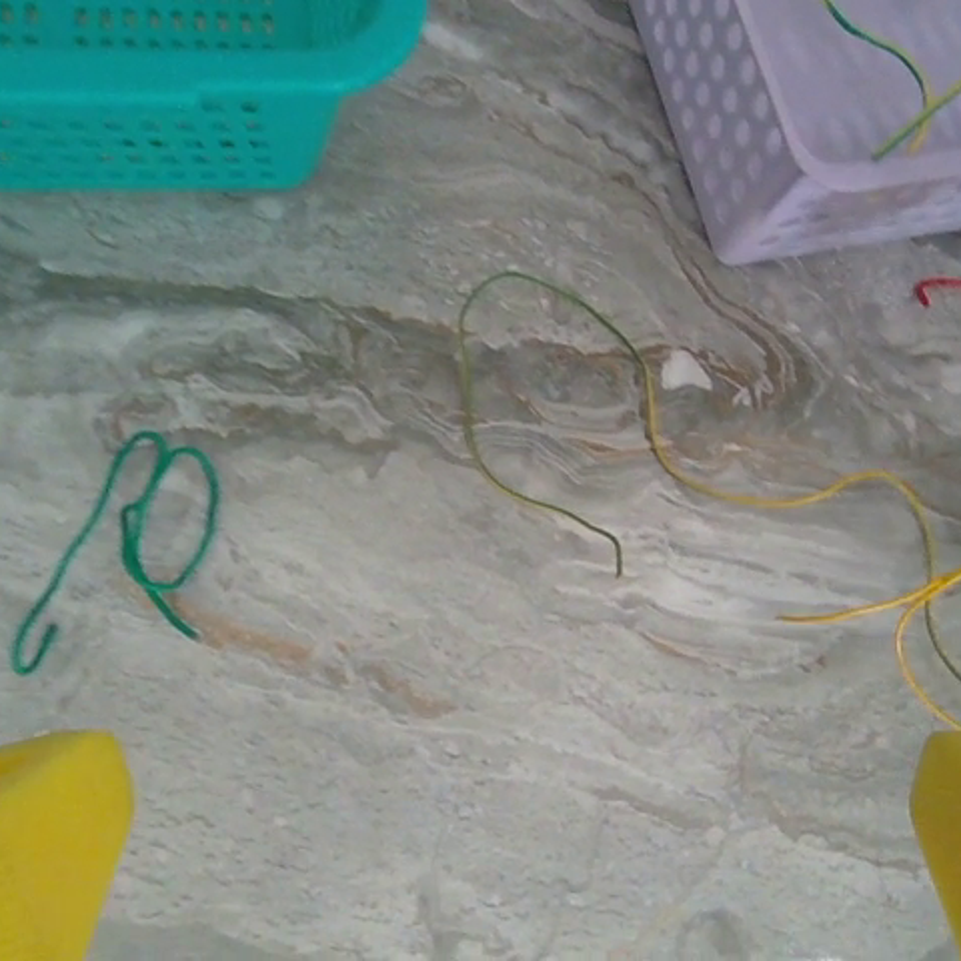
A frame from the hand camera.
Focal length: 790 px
[request] If the left and right halves of the photo were swapped, would the part of the perforated lilac plastic basket at pixel column 781, row 105 end up in the left half?
a. no
b. yes
[reply] b
[request] Would cropping away the left half of this picture keep the part of the perforated lilac plastic basket at pixel column 781, row 105 in view?
a. yes
b. no
[reply] a
